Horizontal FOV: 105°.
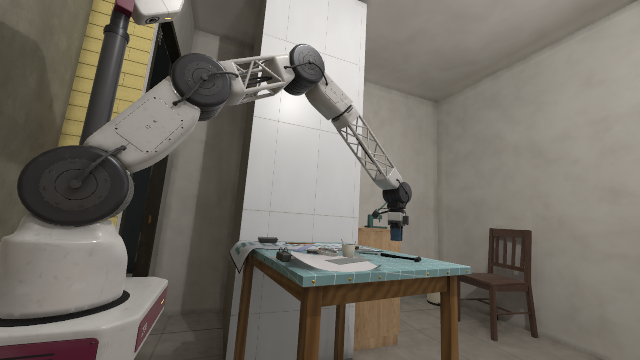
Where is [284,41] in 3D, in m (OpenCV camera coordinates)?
(-0.251, -0.979, 1.735)

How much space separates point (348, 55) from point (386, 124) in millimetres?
1482

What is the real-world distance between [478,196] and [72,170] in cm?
334.4

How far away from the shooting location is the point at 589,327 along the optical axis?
6.268 ft

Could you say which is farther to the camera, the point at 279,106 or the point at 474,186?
the point at 474,186

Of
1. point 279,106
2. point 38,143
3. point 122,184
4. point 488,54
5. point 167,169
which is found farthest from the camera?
point 488,54

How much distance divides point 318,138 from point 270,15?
0.922 m

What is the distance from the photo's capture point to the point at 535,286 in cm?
226.0

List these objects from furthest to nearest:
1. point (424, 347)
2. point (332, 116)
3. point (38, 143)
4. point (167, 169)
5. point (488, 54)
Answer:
1. point (488, 54)
2. point (167, 169)
3. point (424, 347)
4. point (38, 143)
5. point (332, 116)

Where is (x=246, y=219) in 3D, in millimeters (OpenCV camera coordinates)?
(-446, 240, 1490)

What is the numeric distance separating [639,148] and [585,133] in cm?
33.7

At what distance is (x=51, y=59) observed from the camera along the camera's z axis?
103.4 centimetres

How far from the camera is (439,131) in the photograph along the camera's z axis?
3516 millimetres

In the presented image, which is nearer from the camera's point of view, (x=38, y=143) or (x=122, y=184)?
(x=122, y=184)

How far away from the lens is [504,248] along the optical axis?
247.9cm

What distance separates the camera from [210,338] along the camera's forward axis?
1.759 metres

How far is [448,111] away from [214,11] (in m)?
3.044

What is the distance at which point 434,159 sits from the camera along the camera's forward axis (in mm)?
3476

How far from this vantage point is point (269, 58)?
0.731 meters

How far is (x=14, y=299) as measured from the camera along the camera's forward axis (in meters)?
0.391

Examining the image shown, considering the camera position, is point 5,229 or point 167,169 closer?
point 5,229

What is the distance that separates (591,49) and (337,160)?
241.8 centimetres

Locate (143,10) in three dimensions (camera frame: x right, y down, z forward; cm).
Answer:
(-53.9, -51.8, 75.0)
